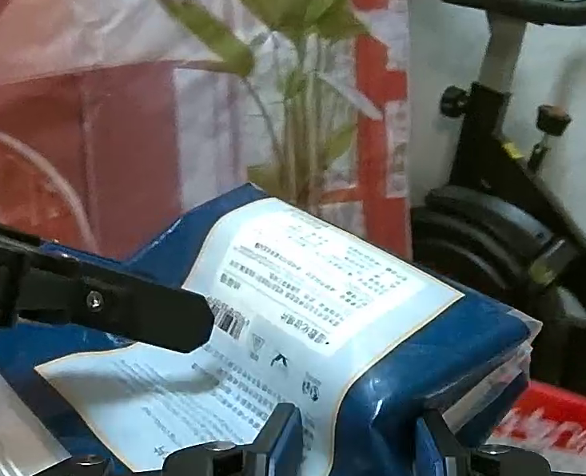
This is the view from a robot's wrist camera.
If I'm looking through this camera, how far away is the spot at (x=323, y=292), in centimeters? ~16.2 cm
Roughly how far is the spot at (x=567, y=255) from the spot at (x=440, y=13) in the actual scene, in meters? ~0.597 m
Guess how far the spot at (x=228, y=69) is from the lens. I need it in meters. ~0.655 m
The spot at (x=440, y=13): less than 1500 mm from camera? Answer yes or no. Yes
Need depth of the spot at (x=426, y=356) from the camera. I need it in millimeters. ~142 mm
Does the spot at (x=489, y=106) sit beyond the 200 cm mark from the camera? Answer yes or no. No
